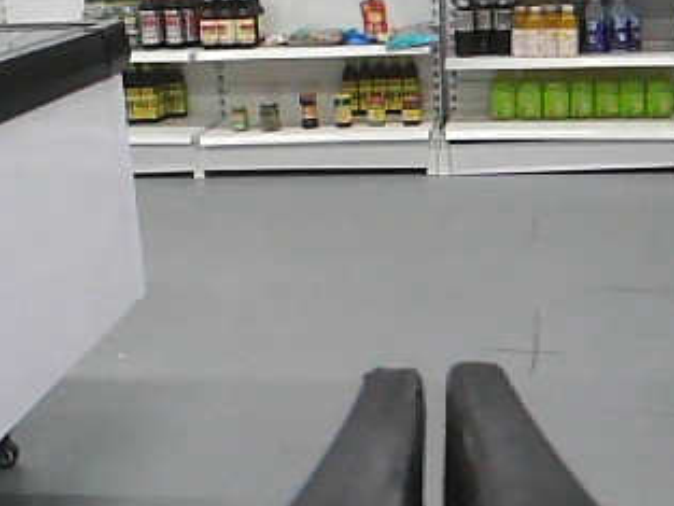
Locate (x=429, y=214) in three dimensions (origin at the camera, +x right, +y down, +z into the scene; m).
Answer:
(0.297, -0.125, 3.432)

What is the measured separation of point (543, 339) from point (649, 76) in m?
1.706

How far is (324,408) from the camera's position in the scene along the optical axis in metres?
2.229

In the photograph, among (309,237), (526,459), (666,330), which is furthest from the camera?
(309,237)

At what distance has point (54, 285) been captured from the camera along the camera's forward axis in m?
1.660

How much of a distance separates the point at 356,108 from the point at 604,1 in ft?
3.291

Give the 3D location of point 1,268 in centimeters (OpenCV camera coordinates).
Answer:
(-45.6, 1.8, 150.8)

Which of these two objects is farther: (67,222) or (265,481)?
(265,481)

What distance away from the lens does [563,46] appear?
3.728 metres

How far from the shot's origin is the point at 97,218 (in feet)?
5.922

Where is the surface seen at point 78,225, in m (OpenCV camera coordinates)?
(-0.408, -0.046, 1.734)

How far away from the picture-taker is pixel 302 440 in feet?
6.931

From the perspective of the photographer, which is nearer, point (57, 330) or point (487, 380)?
point (487, 380)

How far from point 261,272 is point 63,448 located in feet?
3.200

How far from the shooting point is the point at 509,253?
3040mm

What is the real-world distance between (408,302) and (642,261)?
686 millimetres

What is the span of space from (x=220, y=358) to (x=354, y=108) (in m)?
1.735

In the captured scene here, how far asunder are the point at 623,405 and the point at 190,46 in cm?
243.3

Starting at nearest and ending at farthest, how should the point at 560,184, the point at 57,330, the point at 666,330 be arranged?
1. the point at 57,330
2. the point at 666,330
3. the point at 560,184

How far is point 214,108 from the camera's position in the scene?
14.038 ft

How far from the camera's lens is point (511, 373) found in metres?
2.314

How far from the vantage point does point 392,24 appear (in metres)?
4.090

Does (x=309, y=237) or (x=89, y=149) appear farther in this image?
(x=309, y=237)
